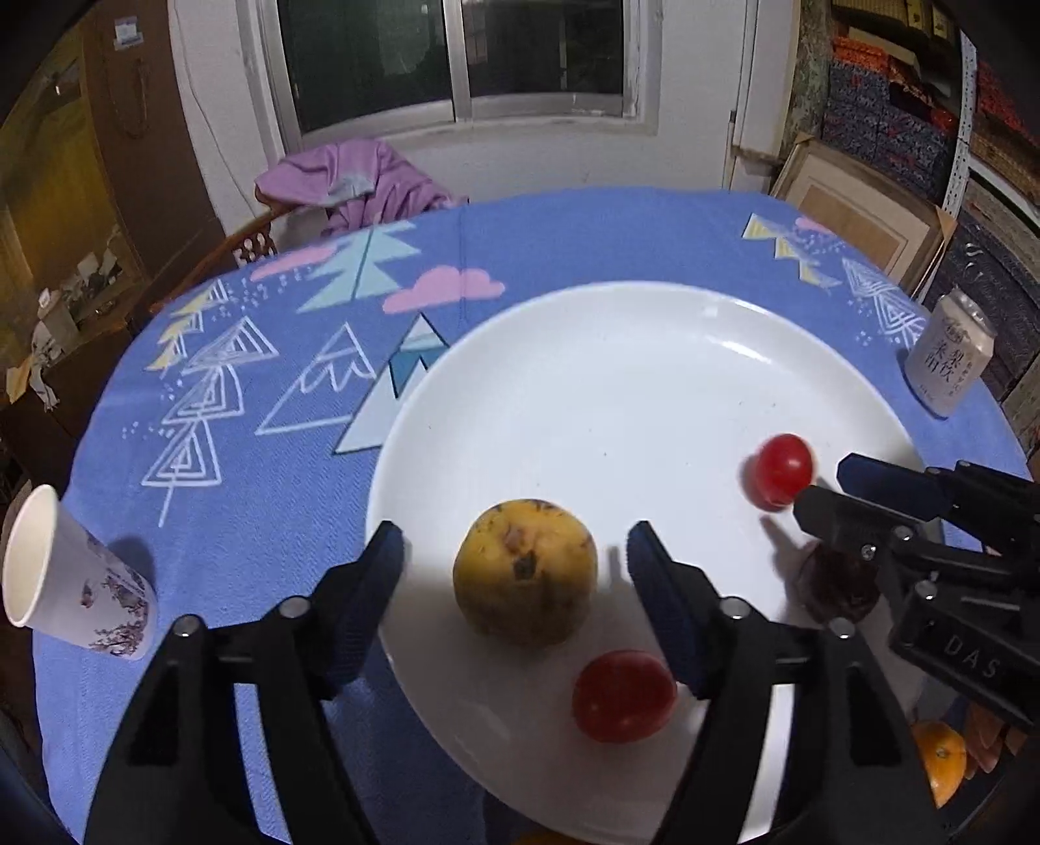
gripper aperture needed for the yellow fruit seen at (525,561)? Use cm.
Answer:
4.1 cm.
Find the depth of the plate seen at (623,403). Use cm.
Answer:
19.2 cm.
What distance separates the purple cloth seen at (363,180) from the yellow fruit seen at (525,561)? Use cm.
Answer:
88.5 cm.
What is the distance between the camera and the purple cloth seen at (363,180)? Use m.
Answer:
0.696 m.
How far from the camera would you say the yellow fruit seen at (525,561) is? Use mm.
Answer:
107 mm.
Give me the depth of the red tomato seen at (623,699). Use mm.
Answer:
88 mm.
